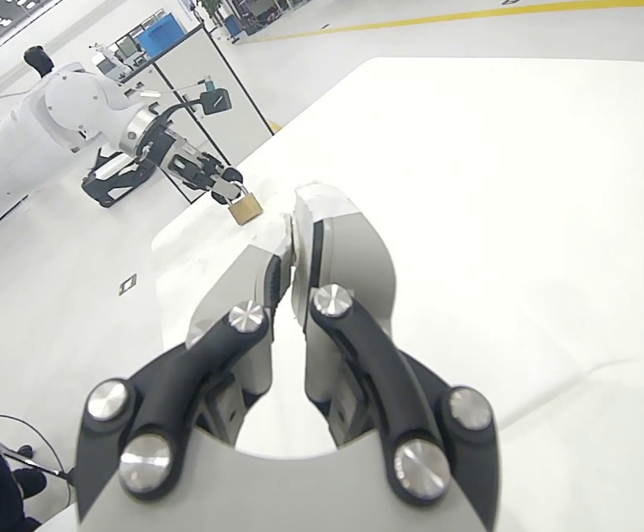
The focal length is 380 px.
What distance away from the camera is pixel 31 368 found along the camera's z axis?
7.118 ft

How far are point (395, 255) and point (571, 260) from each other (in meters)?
0.139

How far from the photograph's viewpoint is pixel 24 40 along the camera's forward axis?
14.443 ft

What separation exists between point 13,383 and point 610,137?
2.942 meters

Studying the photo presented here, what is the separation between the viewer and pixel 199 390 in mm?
79

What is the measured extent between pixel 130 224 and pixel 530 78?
10.616ft

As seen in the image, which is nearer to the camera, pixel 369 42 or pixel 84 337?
pixel 84 337

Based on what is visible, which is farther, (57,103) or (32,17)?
(32,17)

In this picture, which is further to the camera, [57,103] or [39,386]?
[39,386]

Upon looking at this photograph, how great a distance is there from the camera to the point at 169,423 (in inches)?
2.72

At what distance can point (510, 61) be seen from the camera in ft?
1.587

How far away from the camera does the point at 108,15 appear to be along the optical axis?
4.742 m

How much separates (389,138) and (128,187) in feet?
11.916

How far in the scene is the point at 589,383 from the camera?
243 millimetres

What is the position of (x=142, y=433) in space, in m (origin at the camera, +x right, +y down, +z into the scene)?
(-0.032, 0.030, 0.067)

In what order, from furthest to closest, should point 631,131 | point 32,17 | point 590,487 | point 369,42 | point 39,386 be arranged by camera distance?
point 32,17, point 369,42, point 39,386, point 631,131, point 590,487

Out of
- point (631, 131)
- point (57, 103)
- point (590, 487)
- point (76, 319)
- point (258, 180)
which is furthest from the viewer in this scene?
point (76, 319)

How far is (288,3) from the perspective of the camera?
17.279 ft

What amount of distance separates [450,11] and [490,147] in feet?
9.917

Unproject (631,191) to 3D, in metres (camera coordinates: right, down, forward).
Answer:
(0.239, -0.057, 0.300)

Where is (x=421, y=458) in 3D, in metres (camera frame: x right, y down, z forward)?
(0.016, 0.030, 0.065)

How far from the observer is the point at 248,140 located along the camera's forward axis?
93.20 inches

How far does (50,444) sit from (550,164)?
2212 millimetres
